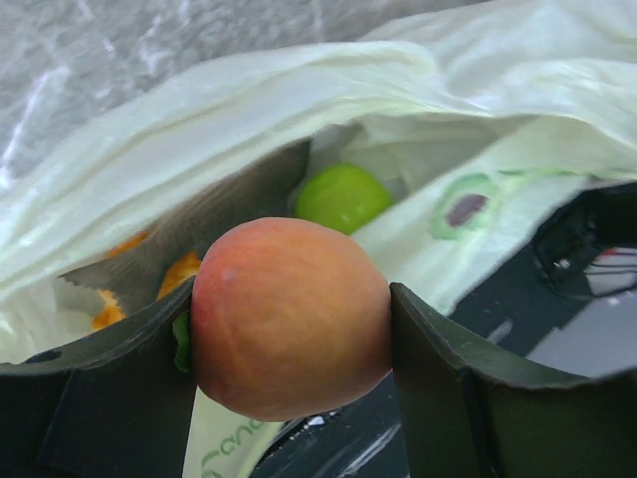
* **the peach fingertip range (inches):** 1.7
